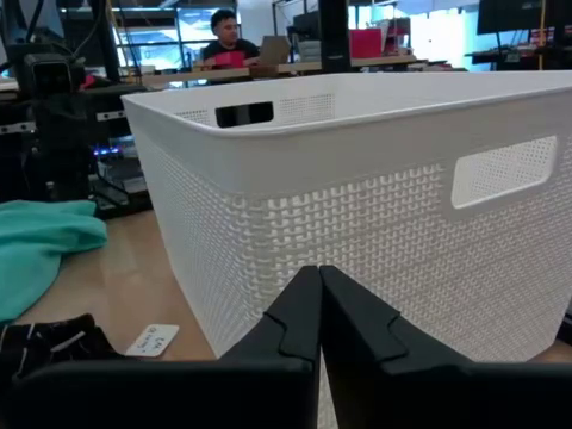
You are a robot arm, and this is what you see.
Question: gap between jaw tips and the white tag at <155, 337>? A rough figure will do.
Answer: Around 0.32 metres to the white tag at <155, 337>.

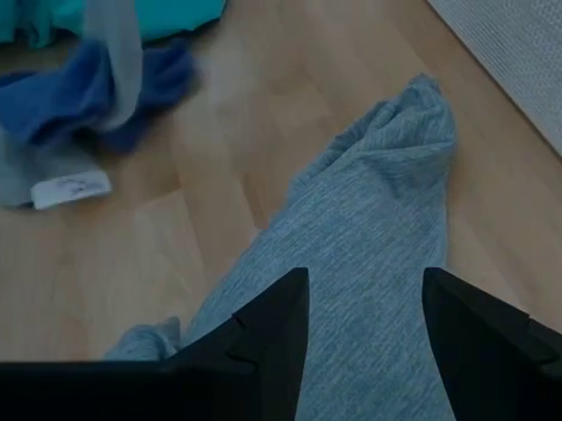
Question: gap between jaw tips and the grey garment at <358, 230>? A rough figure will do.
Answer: Around 0.10 metres to the grey garment at <358, 230>.

